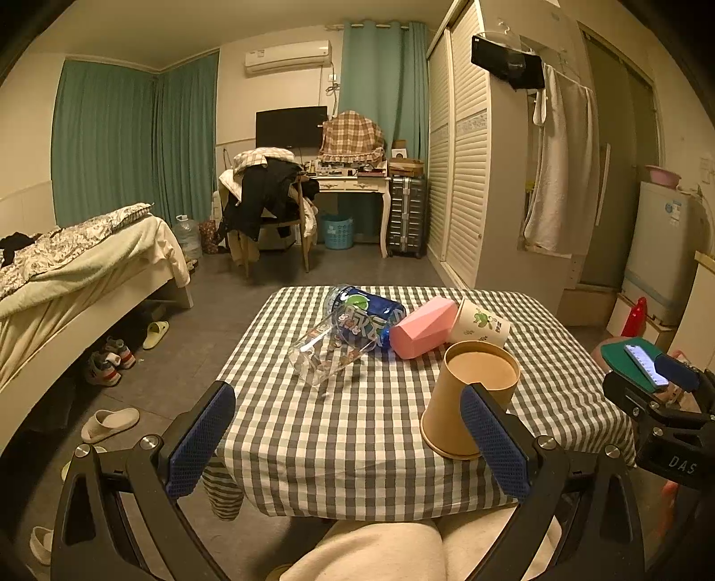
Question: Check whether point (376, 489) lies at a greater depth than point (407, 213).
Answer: No

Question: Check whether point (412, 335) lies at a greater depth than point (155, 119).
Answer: No

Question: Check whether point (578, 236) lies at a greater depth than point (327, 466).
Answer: Yes

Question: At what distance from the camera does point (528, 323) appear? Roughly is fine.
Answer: 0.42 m

